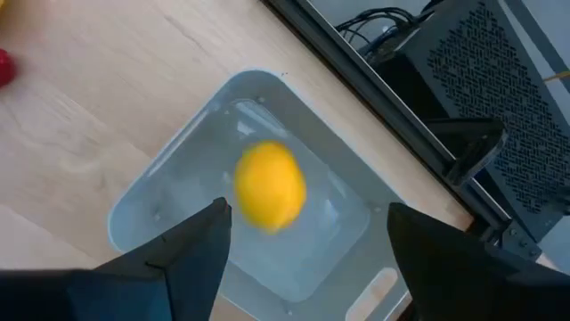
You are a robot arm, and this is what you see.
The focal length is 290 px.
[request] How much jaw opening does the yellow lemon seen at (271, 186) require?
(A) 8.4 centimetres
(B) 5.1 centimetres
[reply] (B)
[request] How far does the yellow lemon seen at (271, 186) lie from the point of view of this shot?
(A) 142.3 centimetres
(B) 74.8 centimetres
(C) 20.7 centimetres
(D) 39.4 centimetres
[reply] (C)
